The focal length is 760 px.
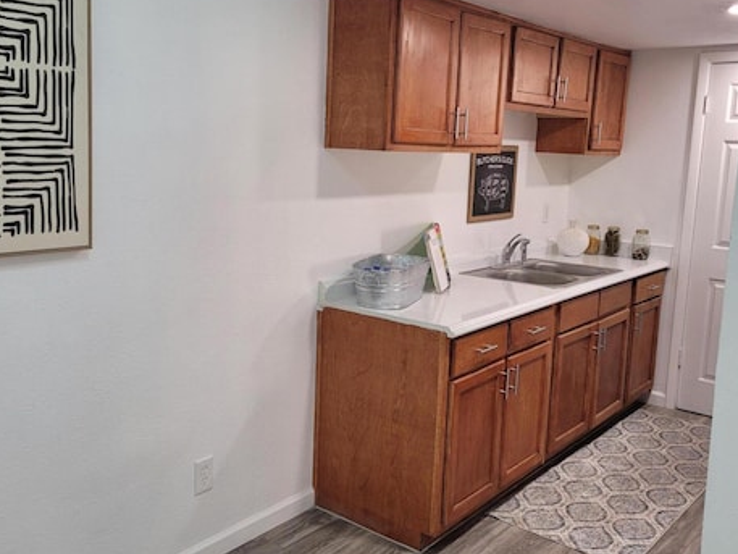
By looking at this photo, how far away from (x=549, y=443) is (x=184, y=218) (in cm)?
202

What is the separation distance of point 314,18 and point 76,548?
78.2 inches

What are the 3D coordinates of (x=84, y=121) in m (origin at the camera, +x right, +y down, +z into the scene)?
(-0.80, -0.43, 2.10)

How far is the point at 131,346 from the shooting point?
2.36m

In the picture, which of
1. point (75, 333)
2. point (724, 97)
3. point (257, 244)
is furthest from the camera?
point (724, 97)

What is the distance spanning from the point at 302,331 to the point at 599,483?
158cm

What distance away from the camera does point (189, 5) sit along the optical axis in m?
2.37

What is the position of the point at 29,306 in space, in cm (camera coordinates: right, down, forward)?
(-93, 8, 206)

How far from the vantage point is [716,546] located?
2.01 metres

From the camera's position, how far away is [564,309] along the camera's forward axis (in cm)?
346

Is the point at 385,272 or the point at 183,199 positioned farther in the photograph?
the point at 385,272

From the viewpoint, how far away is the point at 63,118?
2.05 meters

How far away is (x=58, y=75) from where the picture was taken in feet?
6.62

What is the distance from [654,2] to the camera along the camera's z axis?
2.93 meters

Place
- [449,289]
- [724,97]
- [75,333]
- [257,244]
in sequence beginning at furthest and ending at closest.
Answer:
[724,97] > [449,289] > [257,244] > [75,333]

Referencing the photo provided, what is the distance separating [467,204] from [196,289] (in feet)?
5.87

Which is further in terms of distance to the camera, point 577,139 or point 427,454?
point 577,139

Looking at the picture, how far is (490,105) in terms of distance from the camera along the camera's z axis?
329 cm

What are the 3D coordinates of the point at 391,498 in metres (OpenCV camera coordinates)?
(0.08, 0.84, 2.94)

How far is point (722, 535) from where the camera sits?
78.6 inches

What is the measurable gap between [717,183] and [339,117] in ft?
8.32

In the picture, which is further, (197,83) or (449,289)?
(449,289)

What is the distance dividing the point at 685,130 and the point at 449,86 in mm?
2052
